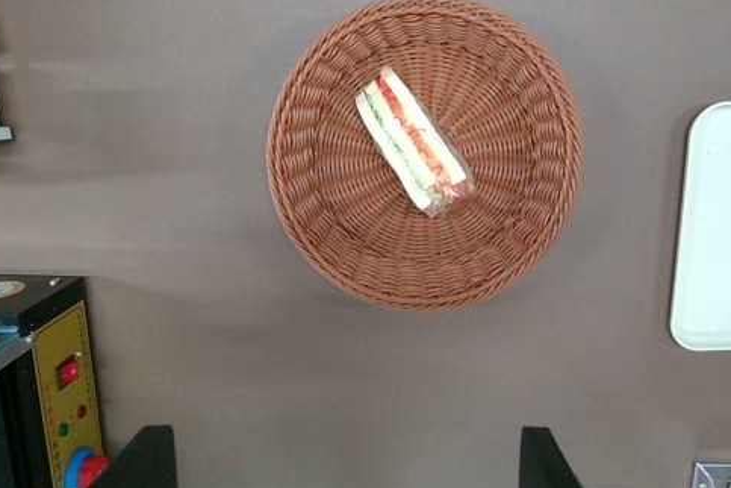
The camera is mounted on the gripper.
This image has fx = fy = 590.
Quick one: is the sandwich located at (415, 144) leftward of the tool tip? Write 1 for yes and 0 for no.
0
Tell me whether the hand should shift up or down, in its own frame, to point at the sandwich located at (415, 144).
Up.
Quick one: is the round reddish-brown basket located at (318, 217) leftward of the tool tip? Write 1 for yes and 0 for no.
1
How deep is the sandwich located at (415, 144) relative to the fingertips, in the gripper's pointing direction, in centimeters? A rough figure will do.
35 centimeters.
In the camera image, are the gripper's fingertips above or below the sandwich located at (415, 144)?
Below.
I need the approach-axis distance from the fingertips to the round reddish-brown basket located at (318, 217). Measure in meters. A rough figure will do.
0.43 meters.
